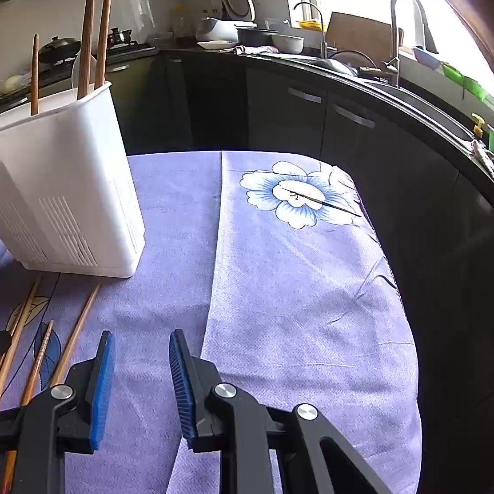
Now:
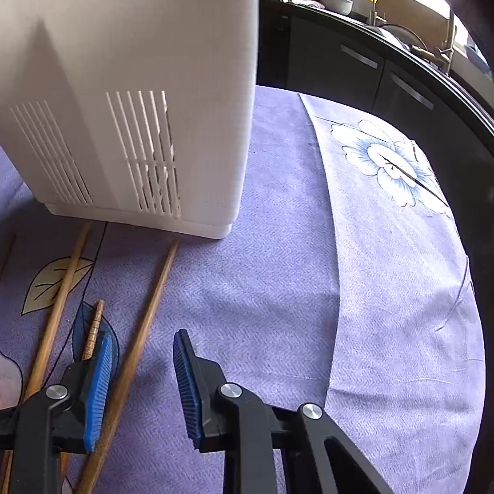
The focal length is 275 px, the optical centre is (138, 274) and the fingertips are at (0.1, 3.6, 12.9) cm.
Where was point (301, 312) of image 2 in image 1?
[179, 319]
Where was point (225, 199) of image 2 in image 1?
[117, 254]
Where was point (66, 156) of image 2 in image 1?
[27, 232]
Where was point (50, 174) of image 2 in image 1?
[21, 243]
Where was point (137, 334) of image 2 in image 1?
[71, 340]
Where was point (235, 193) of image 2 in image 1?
[122, 247]
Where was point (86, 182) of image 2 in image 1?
[41, 248]
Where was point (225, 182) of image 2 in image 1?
[113, 244]
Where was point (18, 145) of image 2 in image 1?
[0, 226]
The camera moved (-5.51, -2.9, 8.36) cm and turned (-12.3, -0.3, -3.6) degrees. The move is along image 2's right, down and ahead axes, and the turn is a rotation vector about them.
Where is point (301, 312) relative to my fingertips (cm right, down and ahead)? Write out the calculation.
Match in image 1: (179, 319)
Lens distortion: too large to triangulate
Depth: about 12.9 cm
Right of the camera: about 8.8 cm
Down from the camera: about 2.1 cm
Offset = (right, down, depth) - fingertips = (8.8, 2.1, 12.9) - (0.1, 3.6, 12.9) = (8.7, -1.5, 0.0) cm
Would closing now pinch that exact spot? no
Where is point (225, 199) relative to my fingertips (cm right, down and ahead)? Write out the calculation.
Match in image 1: (117, 254)
Lens distortion: small
Corrected for the turn = (117, 254) rotated by (12.3, 0.3, 3.6) degrees = (121, 191)
Parallax in x = 121 - 225 = -104 px
Pixels from centre = 121 - 138 = -17 px
Depth = (focal length * move right - pixels from centre * move ahead) / parallax = (275 * (-5.51) - (-17) * 8.36) / (-104) = (-1515.25 - (-142.12)) / (-104) = -1373.13 / (-104) = 13.2 cm
Right of the camera: about 4.5 cm
Down from the camera: about -3.9 cm
Offset = (right, down, depth) - fingertips = (4.5, -3.9, 13.2) - (0.1, 3.6, 12.9) = (4.4, -7.5, 0.3) cm
Would closing now pinch that exact spot? no
